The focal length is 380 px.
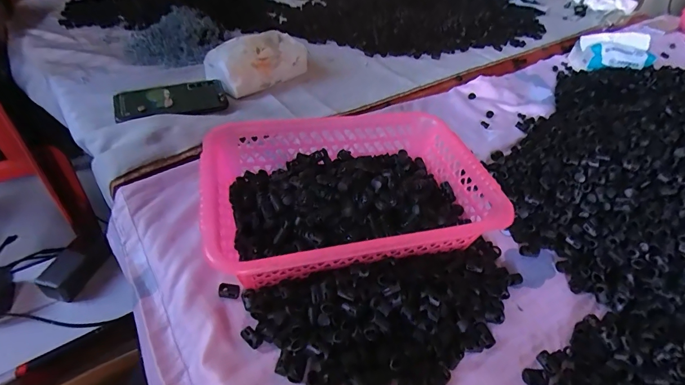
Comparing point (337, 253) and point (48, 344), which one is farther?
point (48, 344)

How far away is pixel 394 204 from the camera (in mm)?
407

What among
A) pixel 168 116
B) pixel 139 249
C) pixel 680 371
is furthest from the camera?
pixel 168 116

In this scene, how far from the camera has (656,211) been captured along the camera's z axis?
16.99 inches

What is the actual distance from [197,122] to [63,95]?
25.1cm

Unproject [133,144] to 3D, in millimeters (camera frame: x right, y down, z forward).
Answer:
(-268, -61, 488)

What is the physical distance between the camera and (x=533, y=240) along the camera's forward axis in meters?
0.454

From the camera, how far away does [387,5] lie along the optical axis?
2.875 feet

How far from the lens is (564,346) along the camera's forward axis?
0.362 m

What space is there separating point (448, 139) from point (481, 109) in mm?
252

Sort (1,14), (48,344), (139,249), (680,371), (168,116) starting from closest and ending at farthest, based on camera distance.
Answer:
(680,371) → (139,249) → (168,116) → (1,14) → (48,344)

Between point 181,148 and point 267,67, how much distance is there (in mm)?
226

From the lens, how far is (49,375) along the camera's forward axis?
0.623 metres

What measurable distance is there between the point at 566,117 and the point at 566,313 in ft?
1.289

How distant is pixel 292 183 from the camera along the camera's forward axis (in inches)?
16.33

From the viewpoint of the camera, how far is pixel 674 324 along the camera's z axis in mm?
364

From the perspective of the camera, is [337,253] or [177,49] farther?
[177,49]

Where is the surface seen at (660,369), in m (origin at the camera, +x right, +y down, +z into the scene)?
(0.270, 0.150, 0.324)

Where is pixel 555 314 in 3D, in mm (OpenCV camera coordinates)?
(218, 124, 390)

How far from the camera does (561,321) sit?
38.5 centimetres

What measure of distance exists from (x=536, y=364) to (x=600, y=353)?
57 millimetres

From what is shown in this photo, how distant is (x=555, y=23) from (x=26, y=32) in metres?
1.309

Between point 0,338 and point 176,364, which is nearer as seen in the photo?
point 176,364
